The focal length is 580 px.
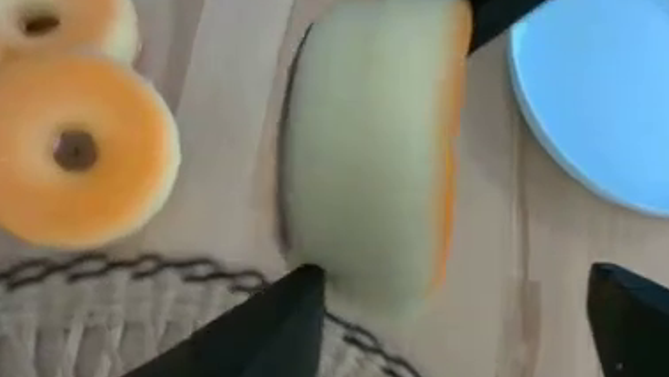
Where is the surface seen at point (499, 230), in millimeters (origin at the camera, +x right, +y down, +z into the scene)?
(89, 23, 300)

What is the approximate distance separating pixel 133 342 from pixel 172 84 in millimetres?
129

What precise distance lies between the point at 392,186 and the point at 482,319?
202mm

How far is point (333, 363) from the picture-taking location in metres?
0.263

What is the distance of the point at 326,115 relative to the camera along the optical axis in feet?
0.345

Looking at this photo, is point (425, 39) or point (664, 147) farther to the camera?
point (664, 147)

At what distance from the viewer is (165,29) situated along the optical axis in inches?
12.49

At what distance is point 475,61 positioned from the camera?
0.334m

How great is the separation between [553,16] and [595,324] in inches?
11.68

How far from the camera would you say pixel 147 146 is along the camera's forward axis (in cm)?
25.7

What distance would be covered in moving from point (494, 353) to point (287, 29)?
206 mm

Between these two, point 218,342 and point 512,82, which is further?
point 512,82

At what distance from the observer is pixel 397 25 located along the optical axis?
106 mm

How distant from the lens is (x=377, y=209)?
10.6 cm

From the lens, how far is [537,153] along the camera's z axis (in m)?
0.318

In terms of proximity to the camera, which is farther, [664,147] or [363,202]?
[664,147]

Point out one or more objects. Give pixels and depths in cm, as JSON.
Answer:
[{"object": "donut", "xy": [374, 147], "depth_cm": 10.3}]

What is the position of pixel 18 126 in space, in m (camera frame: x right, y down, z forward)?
(-0.123, -0.024, 0.245)
